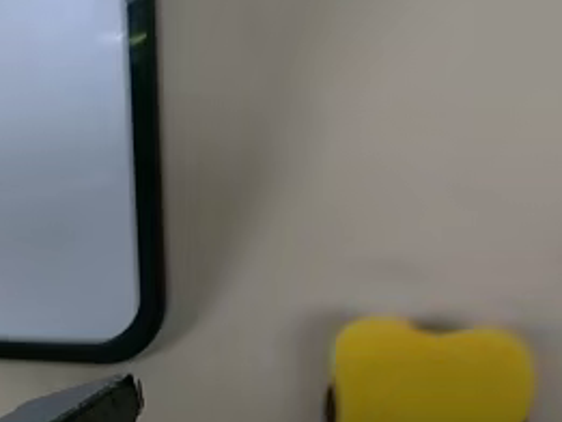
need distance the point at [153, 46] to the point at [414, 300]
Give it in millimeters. Approximately 63 millimeters.
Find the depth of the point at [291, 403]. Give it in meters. It's about 0.152 meters away.
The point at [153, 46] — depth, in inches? 5.8 inches.
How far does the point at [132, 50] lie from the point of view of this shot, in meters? 0.146 meters, roughly.
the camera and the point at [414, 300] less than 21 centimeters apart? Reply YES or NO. YES
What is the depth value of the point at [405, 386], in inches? Estimated at 5.5 inches.
